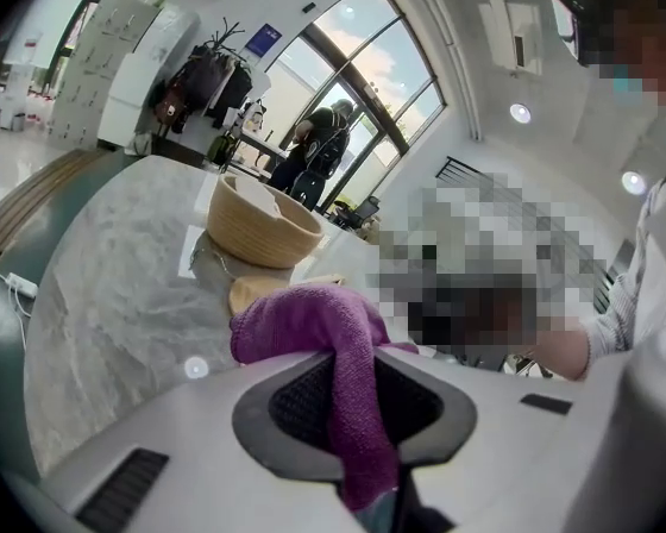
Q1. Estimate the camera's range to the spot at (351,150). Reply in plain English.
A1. That's 3.49 metres.

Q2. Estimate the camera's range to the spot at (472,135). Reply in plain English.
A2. That's 3.75 metres.

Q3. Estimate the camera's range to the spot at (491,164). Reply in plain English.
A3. That's 3.49 metres.

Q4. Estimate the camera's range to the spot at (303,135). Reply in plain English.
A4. That's 1.35 metres.

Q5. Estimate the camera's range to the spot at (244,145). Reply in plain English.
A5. That's 2.08 metres.

